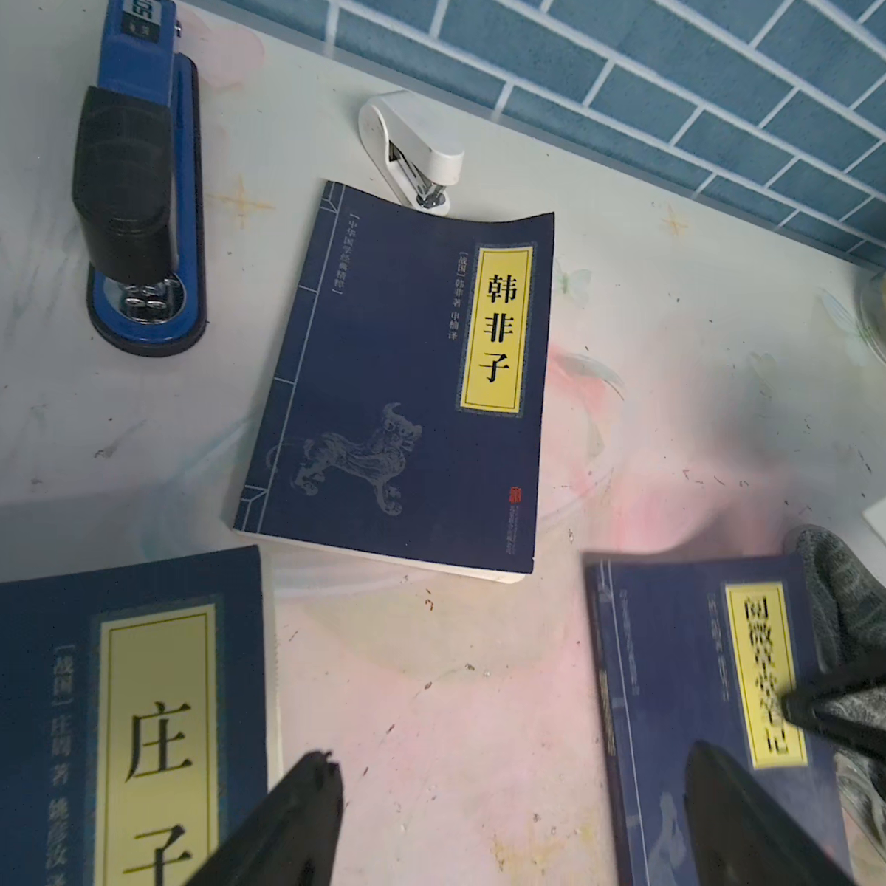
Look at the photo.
Along its longest axis, the book seen at (x=393, y=466) measures 18.1 centimeters.
The blue stapler seen at (x=137, y=179) lies at roughly 17.1 centimeters from the camera.
The book seen at (x=393, y=466) has a width of 12.6 centimeters.
From the yellow title label seen at (x=757, y=601) to the small white stapler seen at (x=407, y=139) it is 30.7 centimeters.
